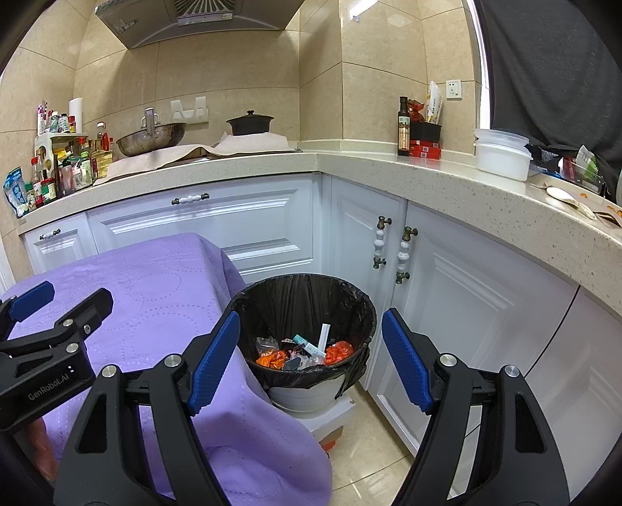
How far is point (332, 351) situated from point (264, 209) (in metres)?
0.482

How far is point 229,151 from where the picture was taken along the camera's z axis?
26.72 inches

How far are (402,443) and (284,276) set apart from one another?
2.251 ft

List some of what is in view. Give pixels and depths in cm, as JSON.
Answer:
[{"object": "L-shaped stone counter", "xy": [428, 175], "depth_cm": 32.1}, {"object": "purple-clothed table", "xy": [163, 280], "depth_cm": 36.0}, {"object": "oil bottle", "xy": [404, 129], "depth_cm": 75.0}, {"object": "black pot", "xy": [249, 123], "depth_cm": 82.6}, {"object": "wok", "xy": [152, 140], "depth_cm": 66.0}, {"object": "black liner", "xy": [352, 308], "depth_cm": 47.2}]

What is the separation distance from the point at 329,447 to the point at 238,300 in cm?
53.8

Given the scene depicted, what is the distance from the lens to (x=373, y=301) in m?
0.586

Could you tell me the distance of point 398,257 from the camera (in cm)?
42.3

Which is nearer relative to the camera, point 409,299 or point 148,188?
point 409,299

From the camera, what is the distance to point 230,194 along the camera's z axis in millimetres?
677

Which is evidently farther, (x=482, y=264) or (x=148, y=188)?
(x=148, y=188)

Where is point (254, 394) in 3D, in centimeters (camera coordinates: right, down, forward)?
(-6.0, 14.8, 21.2)

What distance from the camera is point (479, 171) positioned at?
1.728 ft

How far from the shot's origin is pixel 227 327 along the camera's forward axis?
98 mm

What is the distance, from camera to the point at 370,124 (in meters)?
0.807

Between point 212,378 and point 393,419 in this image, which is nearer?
point 212,378

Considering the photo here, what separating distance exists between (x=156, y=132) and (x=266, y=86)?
657mm

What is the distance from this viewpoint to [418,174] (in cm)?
33.9

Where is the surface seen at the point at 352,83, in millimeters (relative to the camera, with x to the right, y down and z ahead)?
(149, -616, 717)
